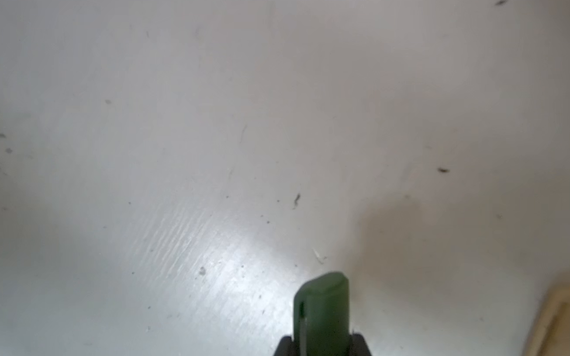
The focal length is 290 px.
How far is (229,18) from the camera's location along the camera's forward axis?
115 mm

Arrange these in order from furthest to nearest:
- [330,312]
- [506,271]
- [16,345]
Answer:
[16,345] → [506,271] → [330,312]

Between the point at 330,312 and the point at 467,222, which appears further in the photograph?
the point at 467,222

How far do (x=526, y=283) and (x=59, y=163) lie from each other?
19.6cm

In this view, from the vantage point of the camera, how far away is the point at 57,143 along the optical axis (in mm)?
135

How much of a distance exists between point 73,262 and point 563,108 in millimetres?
206

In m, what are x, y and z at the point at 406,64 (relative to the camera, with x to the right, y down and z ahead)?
(0.045, -0.039, 0.104)

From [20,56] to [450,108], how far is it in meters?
0.171

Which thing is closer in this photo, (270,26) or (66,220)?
(270,26)

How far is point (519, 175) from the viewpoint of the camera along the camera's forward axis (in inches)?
3.92

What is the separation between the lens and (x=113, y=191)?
0.435ft

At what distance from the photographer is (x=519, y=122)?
98mm

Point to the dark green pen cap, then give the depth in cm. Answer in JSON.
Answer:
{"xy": [322, 317], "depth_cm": 7.7}

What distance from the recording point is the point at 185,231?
0.128 m

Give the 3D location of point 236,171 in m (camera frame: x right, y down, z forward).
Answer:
(-0.018, -0.002, 0.121)

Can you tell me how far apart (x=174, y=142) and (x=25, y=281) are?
3.76 inches

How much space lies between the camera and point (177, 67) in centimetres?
12.1

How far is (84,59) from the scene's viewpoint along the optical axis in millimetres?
128
